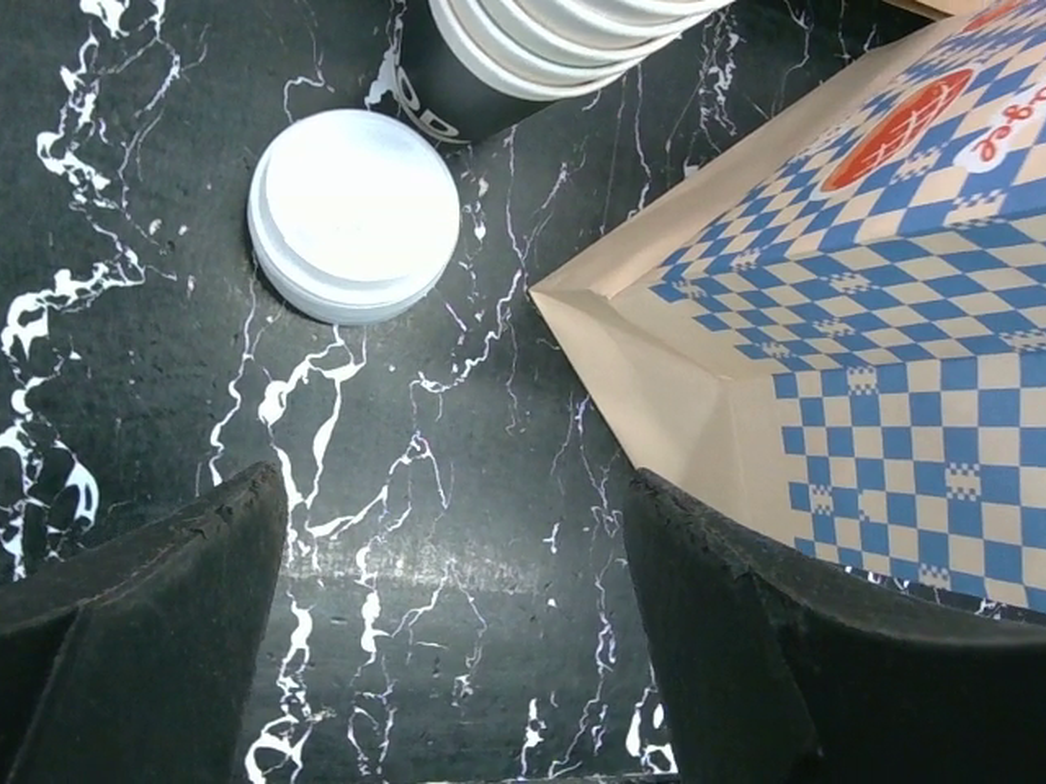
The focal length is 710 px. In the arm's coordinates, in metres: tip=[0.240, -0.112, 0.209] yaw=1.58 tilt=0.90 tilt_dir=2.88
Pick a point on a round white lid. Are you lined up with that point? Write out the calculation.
Round white lid: at (355, 213)
Going straight down, the gripper lands at: (321, 428)
Error right in the image ≈ 0.008 m
Error up in the image ≈ 0.092 m
Image right, in the arm's axes = (cos(yaw), sin(yaw)) = (cos(1.58), sin(1.58)) = (-0.009, 1.000)
Image up, in the arm's axes = (-sin(yaw), cos(yaw)) = (-1.000, -0.009)
Move = error right × image right + error up × image up = 0.008 × (-0.009, 1.000) + 0.092 × (-1.000, -0.009) = (-0.092, 0.007) m
New position = tip + move = (0.240, -0.112) + (-0.092, 0.007) = (0.148, -0.105) m
Length of the move = √((-0.092)² + 0.007²) = 0.092 m
Lined up (within 0.02 m)? 0.092 ≥ 0.02, so no
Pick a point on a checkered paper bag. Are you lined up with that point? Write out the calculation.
Checkered paper bag: at (927, 294)
Going straight down, the gripper lands at: (321, 428)
Error right in the image ≈ 0.140 m
Error up in the image ≈ 0.047 m
Image right, in the arm's axes = (cos(yaw), sin(yaw)) = (cos(1.58), sin(1.58)) = (-0.009, 1.000)
Image up, in the arm's axes = (-sin(yaw), cos(yaw)) = (-1.000, -0.009)
Move = error right × image right + error up × image up = 0.140 × (-0.009, 1.000) + 0.047 × (-1.000, -0.009) = (-0.048, 0.140) m
New position = tip + move = (0.240, -0.112) + (-0.048, 0.140) = (0.192, 0.028) m
Length of the move = √((-0.048)² + 0.140²) = 0.148 m
Lined up (within 0.02 m)? 0.148 ≥ 0.02, so no
